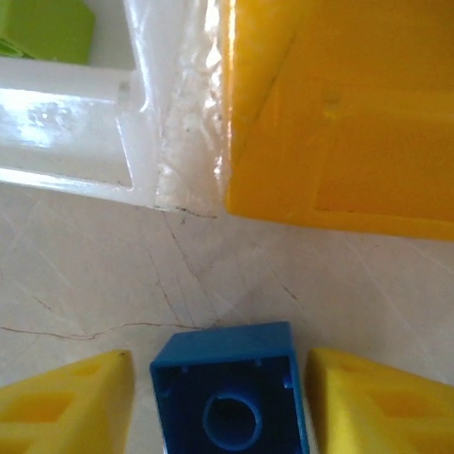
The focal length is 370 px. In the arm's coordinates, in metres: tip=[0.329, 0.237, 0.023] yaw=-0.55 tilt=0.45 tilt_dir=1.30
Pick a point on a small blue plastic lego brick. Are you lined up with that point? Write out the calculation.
Small blue plastic lego brick: at (232, 402)
Going straight down, the gripper lands at: (219, 368)
Gap right in the picture ≈ 0.004 m
Gap up in the picture ≈ -0.003 m
Picture right, in the arm's axes = (cos(yaw), sin(yaw)) = (cos(-0.55), sin(-0.55)) = (0.853, -0.523)
Picture up, in the arm's axes = (-sin(yaw), cos(yaw)) = (0.523, 0.853)
Move = gap right × picture right + gap up × picture up = 0.004 × (0.853, -0.523) + (-0.003) × (0.523, 0.853) = (0.002, -0.005) m
Target = tip + move = (0.329, 0.237) + (0.002, -0.005) = (0.331, 0.232) m
Distance to move = √(0.002² + (-0.005)²) = 0.005 m
Lined up (within 0.02 m)? 0.005 < 0.02, so yes
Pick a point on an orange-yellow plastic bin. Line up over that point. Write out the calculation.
Orange-yellow plastic bin: at (369, 142)
Going straight down, the gripper lands at: (219, 368)
Gap right in the picture ≈ 0.027 m
Gap up in the picture ≈ 0.048 m
Picture right, in the arm's axes = (cos(yaw), sin(yaw)) = (cos(-0.55), sin(-0.55)) = (0.853, -0.523)
Picture up, in the arm's axes = (-sin(yaw), cos(yaw)) = (0.523, 0.853)
Move = gap right × picture right + gap up × picture up = 0.027 × (0.853, -0.523) + 0.048 × (0.523, 0.853) = (0.048, 0.027) m
Target = tip + move = (0.329, 0.237) + (0.048, 0.027) = (0.377, 0.264) m
Distance to move = √(0.048² + 0.027²) = 0.055 m
Lined up before moving (within 0.02 m)? 0.055 ≥ 0.02, so no
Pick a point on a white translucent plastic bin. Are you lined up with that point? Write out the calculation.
White translucent plastic bin: at (29, 113)
Going straight down, the gripper lands at: (219, 368)
Gap right in the picture ≈ -0.026 m
Gap up in the picture ≈ 0.056 m
Picture right, in the arm's axes = (cos(yaw), sin(yaw)) = (cos(-0.55), sin(-0.55)) = (0.853, -0.523)
Picture up, in the arm's axes = (-sin(yaw), cos(yaw)) = (0.523, 0.853)
Move = gap right × picture right + gap up × picture up = -0.026 × (0.853, -0.523) + 0.056 × (0.523, 0.853) = (0.007, 0.061) m
Target = tip + move = (0.329, 0.237) + (0.007, 0.061) = (0.336, 0.298) m
Distance to move = √(0.007² + 0.061²) = 0.061 m
Lined up (within 0.02 m)? 0.061 ≥ 0.02, so no
